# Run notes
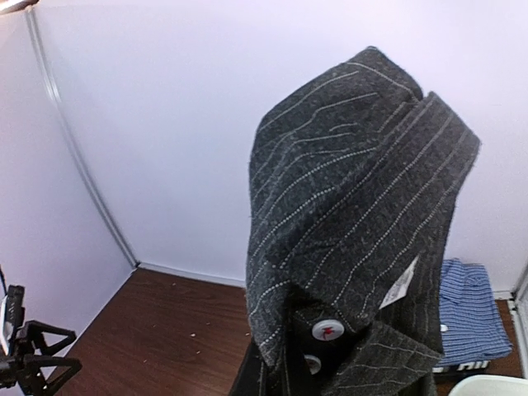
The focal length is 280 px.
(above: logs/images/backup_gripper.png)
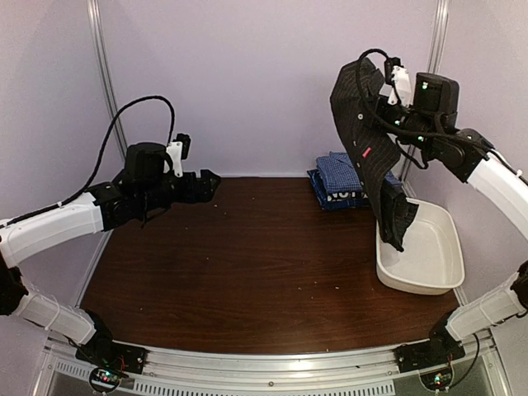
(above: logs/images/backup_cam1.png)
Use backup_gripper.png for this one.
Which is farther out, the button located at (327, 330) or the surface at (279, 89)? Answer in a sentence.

That would be the surface at (279, 89).

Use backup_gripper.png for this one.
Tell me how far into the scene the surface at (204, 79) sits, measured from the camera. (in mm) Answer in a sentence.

That's 485mm.

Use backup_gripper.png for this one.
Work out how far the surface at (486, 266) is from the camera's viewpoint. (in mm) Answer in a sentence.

It's about 474mm away.

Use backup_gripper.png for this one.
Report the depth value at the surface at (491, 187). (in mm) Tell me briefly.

About 395mm from the camera.

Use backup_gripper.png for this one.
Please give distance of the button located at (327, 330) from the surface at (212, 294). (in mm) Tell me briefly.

Roughly 695mm in a straight line.

